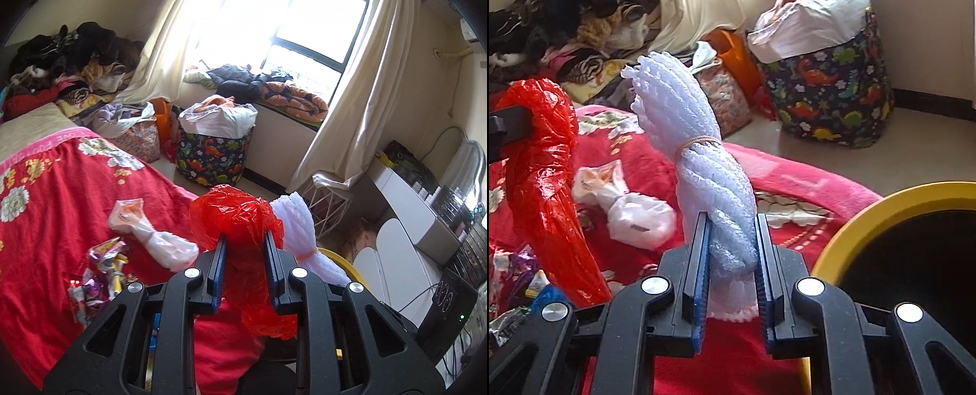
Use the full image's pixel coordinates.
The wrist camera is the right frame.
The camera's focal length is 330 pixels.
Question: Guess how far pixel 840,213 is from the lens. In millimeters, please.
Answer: I'd say 333 millimeters.

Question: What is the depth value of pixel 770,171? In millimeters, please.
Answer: Looks like 408 millimeters.

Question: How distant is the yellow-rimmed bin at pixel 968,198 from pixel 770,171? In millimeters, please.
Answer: About 239 millimeters apart.

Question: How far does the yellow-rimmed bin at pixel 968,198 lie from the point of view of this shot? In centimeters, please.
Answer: I'd say 25.2 centimeters.

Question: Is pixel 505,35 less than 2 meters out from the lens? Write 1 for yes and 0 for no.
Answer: 1

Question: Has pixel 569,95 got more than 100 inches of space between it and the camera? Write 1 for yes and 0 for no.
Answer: 0

